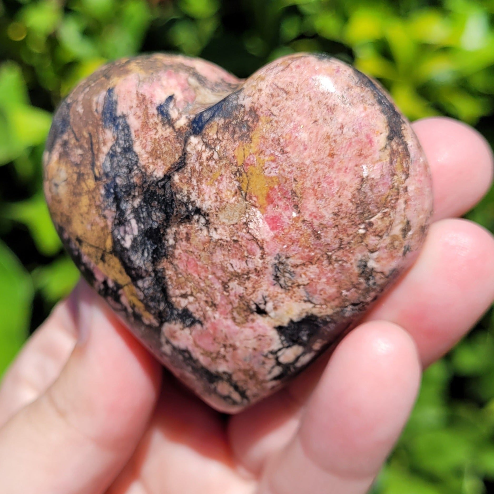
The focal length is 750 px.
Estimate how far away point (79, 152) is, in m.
0.136
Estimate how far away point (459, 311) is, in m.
0.133
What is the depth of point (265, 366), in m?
0.133
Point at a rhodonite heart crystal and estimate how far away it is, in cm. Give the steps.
Pixel: (237, 211)
Edge pixels: (47, 178), (421, 240)
Size in pixels = sqrt((421 - 47)^2 + (240 - 178)^2) = 379 px
True size: about 6.6 cm
Distance = focal length * true size / size in pixels = 750 * 6.6 / 379 = 13.1 cm
